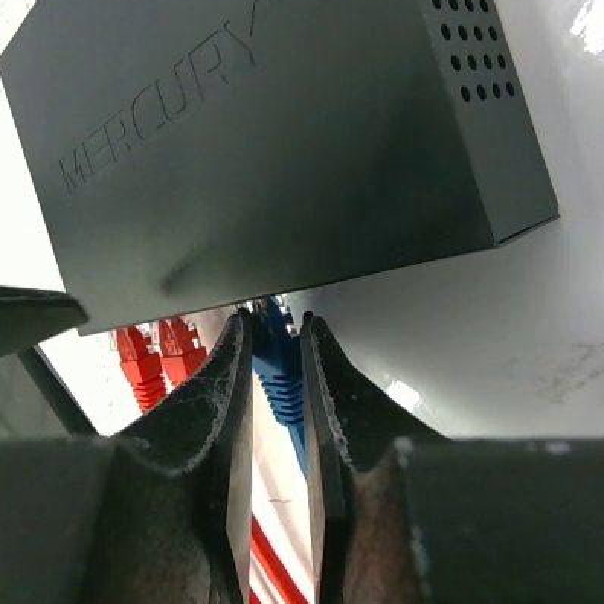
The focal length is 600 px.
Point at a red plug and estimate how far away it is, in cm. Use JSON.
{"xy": [185, 353], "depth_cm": 17.7}
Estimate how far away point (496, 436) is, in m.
0.124
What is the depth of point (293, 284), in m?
0.120
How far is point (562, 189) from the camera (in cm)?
10.3
